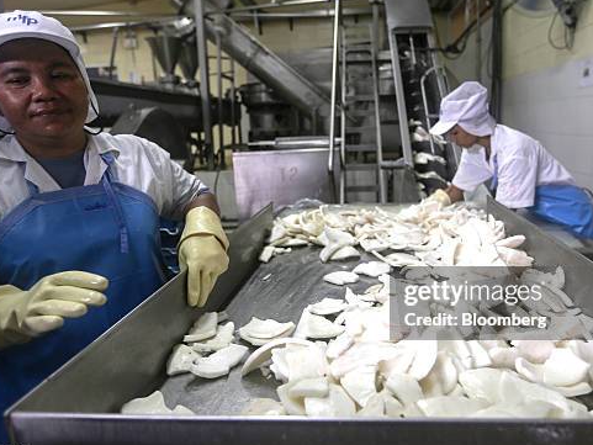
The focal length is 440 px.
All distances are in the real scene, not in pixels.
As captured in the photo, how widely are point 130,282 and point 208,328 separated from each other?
28 centimetres

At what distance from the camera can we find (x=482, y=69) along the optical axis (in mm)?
5534

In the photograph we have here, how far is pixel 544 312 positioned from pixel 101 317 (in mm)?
1137

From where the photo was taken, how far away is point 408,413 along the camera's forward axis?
731 mm

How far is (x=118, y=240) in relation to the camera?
1233 mm

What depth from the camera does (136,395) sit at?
906 millimetres

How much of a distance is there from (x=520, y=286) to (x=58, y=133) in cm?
134

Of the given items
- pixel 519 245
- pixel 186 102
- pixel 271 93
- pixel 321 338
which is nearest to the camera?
pixel 321 338

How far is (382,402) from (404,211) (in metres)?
1.48

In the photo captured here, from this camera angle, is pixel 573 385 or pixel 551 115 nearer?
pixel 573 385

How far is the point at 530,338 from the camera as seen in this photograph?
0.95 metres

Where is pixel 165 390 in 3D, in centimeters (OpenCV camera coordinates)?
(-27, 35, 94)

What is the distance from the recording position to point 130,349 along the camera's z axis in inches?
35.0

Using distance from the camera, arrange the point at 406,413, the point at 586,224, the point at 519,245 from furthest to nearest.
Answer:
1. the point at 586,224
2. the point at 519,245
3. the point at 406,413

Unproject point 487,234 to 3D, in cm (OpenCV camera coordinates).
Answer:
(70, 5, 158)

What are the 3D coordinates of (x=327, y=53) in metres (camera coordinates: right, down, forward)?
(0.41, -2.19, 5.68)

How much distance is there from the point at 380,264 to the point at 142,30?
7.76m

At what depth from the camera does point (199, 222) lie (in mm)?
1423

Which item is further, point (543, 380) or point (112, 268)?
point (112, 268)

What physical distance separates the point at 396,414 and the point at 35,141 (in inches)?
44.5

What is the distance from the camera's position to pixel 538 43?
372cm

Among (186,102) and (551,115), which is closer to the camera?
(551,115)

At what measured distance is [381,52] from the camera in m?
4.69
